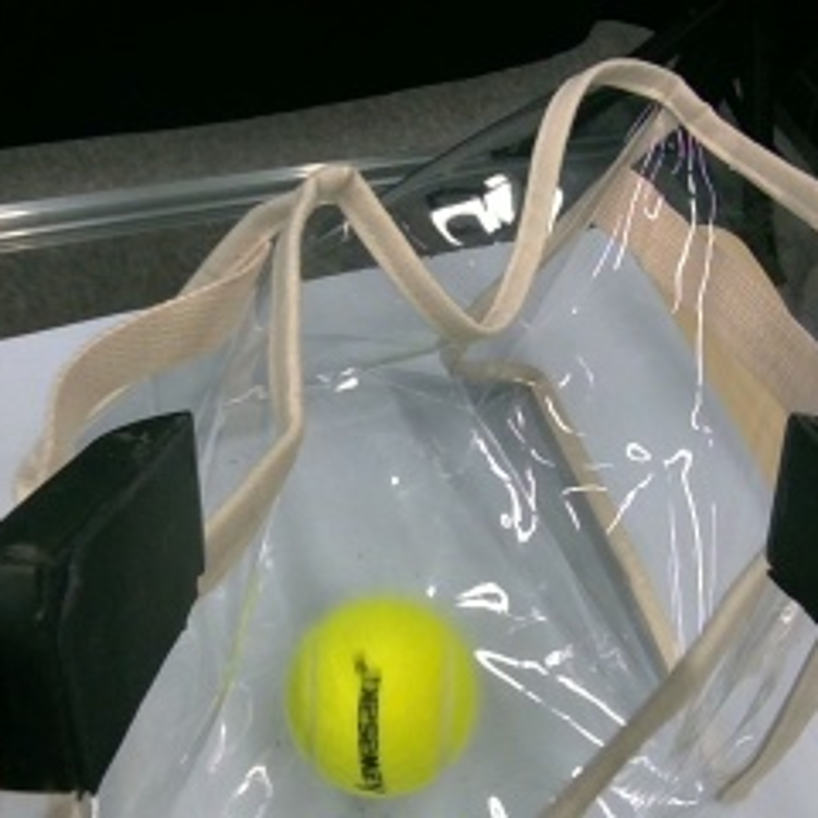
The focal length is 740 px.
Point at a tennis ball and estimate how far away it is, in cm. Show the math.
Pixel: (383, 673)
Edge pixels: (288, 697), (475, 697)
Size in the image = 475 - 288 = 187 px
True size ≈ 7.4 cm
Depth = focal length × true size / size in the image = 740 × 7.4 / 187 = 29.3 cm
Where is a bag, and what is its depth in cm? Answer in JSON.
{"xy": [492, 366], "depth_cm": 37.5}
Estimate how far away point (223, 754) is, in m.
0.281
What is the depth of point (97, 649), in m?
0.072
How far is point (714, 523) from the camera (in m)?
0.356
